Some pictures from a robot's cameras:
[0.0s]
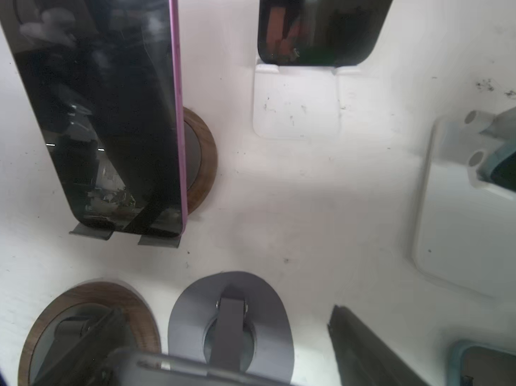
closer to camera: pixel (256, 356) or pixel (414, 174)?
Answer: Pixel (256, 356).
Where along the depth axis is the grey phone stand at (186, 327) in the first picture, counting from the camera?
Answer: Approximately 162 mm.
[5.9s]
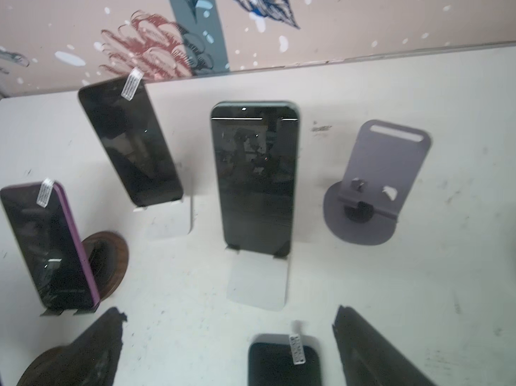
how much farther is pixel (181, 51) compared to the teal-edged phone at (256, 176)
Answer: Approximately 267 mm.
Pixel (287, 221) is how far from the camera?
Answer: Approximately 227 mm.
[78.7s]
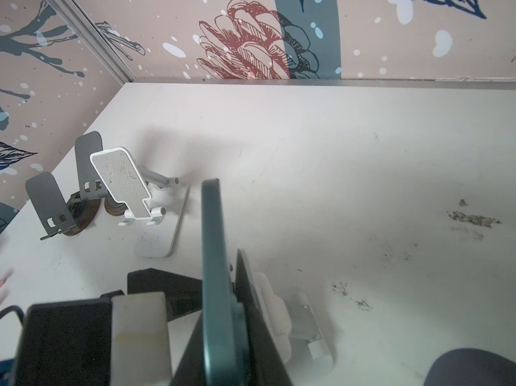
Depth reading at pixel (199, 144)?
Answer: Approximately 397 mm.
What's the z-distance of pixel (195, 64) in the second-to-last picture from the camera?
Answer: Approximately 498 mm.
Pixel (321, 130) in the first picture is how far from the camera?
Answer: Approximately 194 mm.
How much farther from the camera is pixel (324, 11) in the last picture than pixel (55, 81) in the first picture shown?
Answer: 231 mm.
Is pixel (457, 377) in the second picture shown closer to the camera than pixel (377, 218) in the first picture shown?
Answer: No.
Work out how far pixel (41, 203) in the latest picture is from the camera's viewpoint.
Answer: Approximately 369 mm.
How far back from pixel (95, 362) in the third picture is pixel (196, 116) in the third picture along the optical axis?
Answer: Approximately 368 mm.
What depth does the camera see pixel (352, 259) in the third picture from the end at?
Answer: Approximately 178 mm.
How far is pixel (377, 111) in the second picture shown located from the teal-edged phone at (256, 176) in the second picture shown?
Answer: Approximately 281 mm.
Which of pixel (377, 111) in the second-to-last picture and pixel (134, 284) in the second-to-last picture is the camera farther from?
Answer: Pixel (377, 111) in the second-to-last picture.
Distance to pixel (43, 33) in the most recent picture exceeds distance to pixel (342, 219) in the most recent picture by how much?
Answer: Approximately 255 mm.
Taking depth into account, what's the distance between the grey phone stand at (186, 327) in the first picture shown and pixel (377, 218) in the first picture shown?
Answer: Approximately 154 mm.
